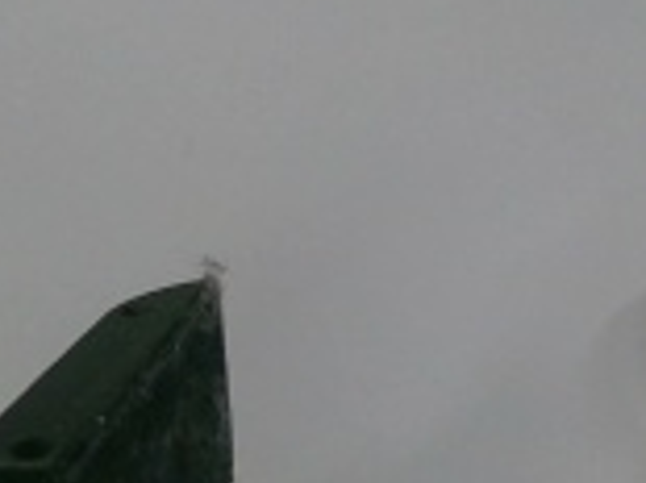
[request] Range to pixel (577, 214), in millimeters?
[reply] 244 millimeters or so.
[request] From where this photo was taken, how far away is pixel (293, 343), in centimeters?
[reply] I'd say 22.7 centimeters.
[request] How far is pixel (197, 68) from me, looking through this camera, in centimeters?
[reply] Estimated at 30.2 centimeters.
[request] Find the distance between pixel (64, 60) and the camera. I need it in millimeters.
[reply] About 311 millimeters.
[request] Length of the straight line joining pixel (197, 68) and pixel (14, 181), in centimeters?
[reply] I get 6.7 centimeters.
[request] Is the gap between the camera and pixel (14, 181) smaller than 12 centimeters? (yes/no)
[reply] no
